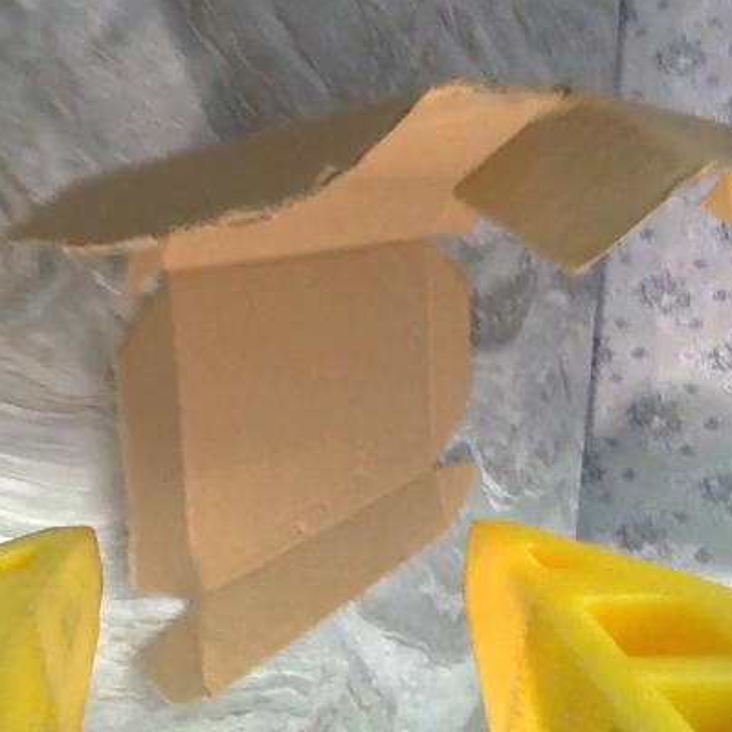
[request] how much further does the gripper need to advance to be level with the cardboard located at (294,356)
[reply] 8.9in
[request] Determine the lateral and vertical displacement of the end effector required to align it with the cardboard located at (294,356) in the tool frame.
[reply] 0.3in to the right; 4.0in down
